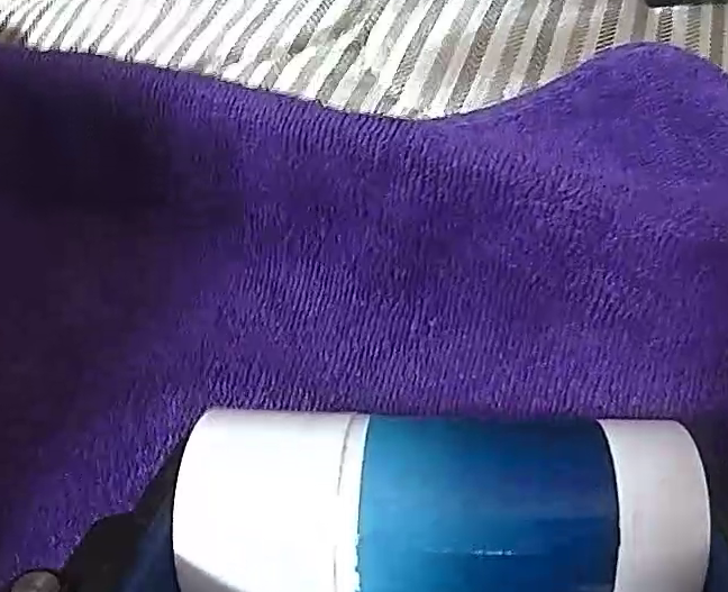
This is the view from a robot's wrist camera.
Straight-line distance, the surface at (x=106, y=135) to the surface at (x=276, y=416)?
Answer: Approx. 7.3 cm
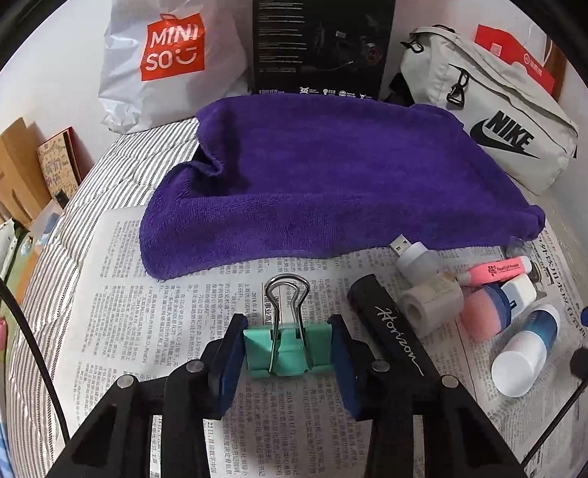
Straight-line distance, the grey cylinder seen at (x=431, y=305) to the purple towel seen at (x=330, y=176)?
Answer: Approx. 13.5 cm
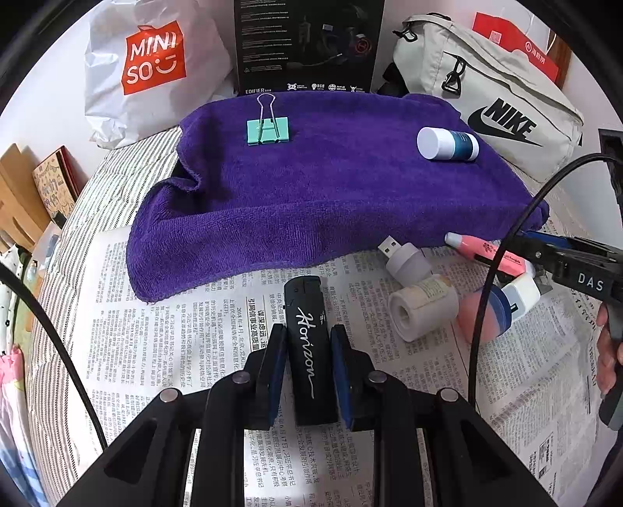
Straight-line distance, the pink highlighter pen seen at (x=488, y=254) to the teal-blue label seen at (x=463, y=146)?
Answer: Approx. 13.9 cm
